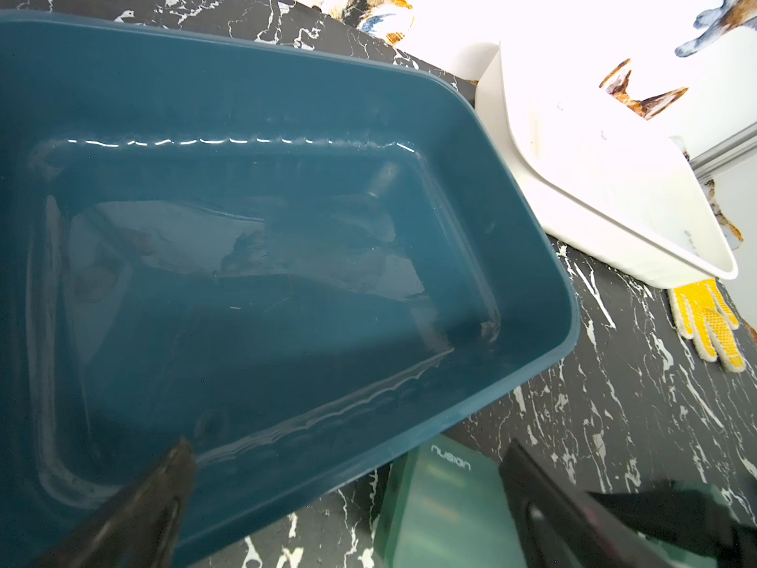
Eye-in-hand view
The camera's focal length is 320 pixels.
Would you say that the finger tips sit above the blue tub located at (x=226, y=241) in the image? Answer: No.
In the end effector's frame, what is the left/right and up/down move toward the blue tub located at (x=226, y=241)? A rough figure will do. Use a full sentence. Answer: The offset is 3 inches to the left and 0 inches up.
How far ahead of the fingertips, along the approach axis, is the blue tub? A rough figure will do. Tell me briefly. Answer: 6 inches more.
